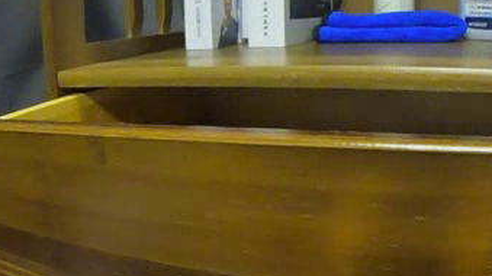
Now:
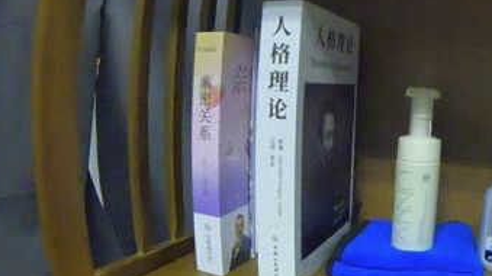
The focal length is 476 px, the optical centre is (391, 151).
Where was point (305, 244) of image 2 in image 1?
[293, 10]
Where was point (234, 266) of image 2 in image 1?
[222, 44]
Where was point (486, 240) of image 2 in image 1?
[465, 6]
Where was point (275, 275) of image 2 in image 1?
[264, 32]
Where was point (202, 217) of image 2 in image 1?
out of view
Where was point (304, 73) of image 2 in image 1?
out of view
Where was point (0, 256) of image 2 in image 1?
out of view
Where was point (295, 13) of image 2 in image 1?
out of view
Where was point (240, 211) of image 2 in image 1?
out of view
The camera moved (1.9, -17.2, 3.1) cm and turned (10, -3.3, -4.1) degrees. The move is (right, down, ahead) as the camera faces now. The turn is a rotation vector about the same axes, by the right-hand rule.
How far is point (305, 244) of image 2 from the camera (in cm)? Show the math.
Match in image 1: (293, 10)
Lens distortion: too large to triangulate
Depth ~ 39.9 cm
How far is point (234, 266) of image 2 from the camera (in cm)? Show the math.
Match in image 1: (222, 44)
Lens distortion: too large to triangulate
Depth ~ 41.2 cm
